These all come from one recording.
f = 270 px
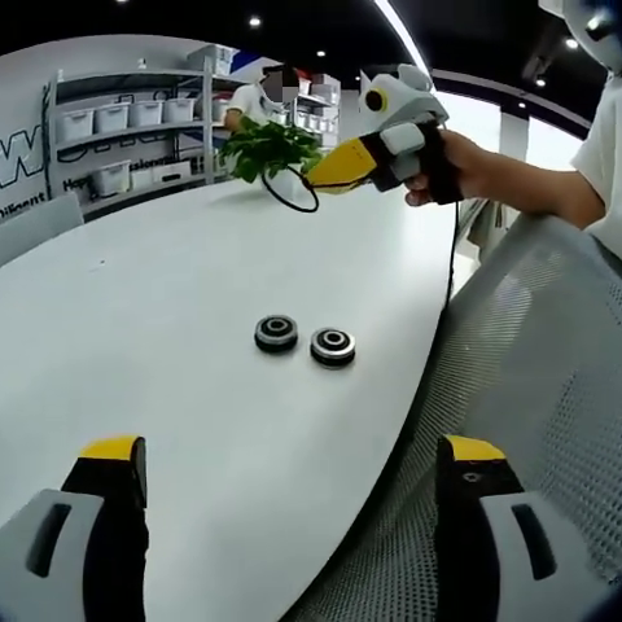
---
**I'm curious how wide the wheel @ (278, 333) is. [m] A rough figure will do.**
Approximately 0.04 m

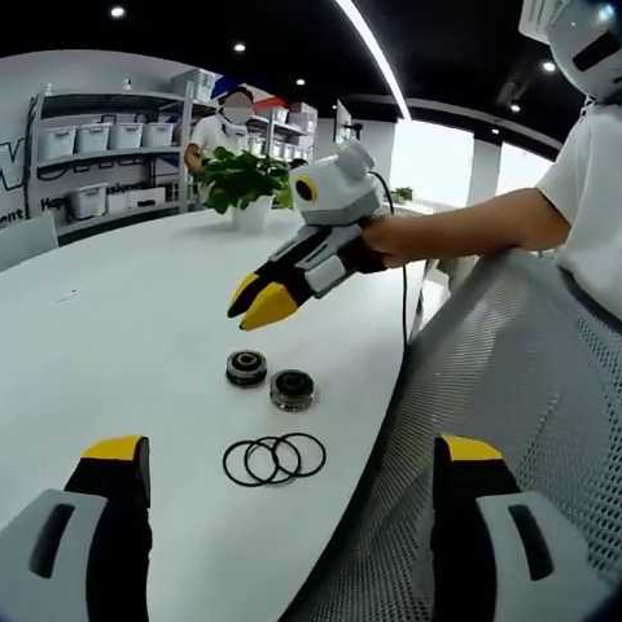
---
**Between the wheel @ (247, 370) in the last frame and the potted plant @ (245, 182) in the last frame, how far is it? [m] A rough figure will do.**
Approximately 0.74 m

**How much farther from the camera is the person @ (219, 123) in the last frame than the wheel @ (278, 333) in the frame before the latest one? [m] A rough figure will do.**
1.09 m

